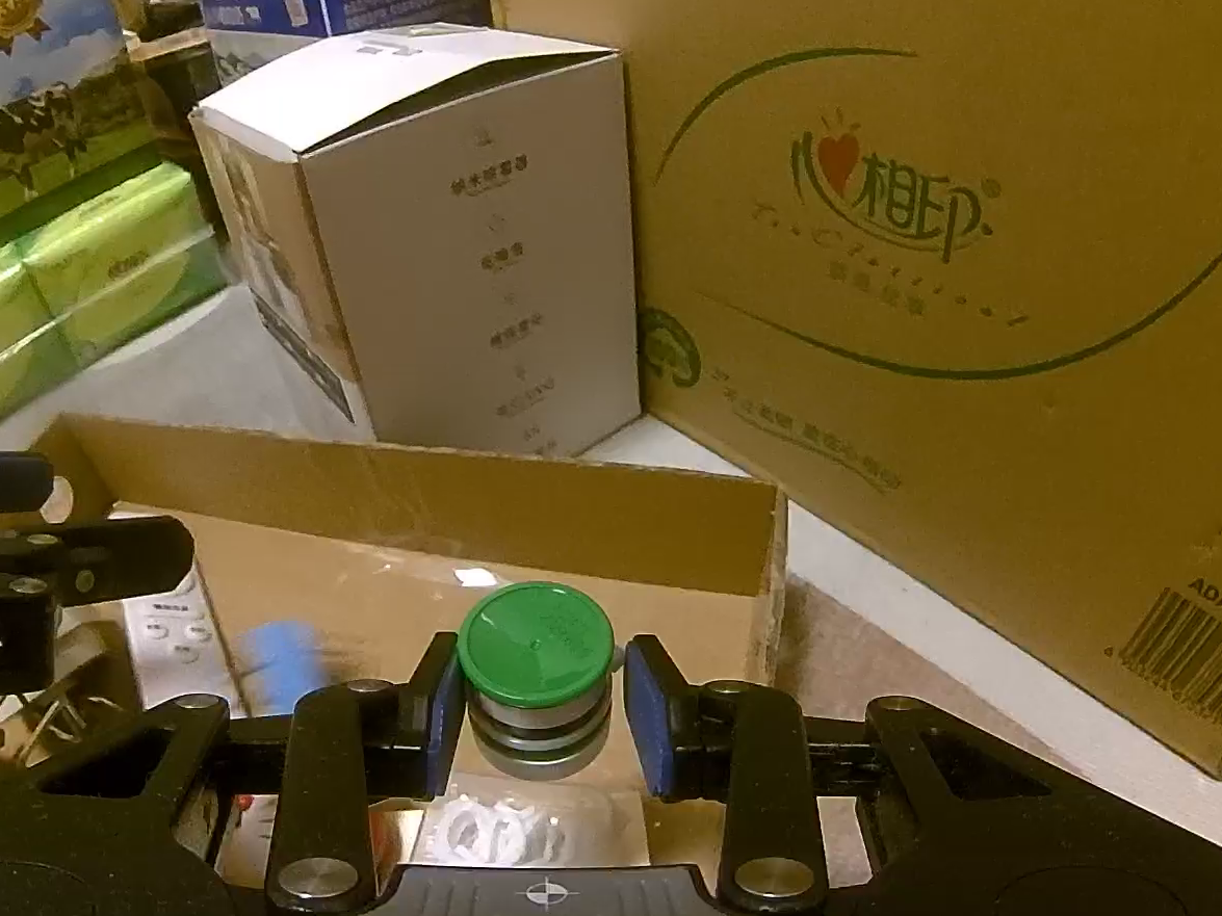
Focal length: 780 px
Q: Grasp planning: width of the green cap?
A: 2.7 centimeters
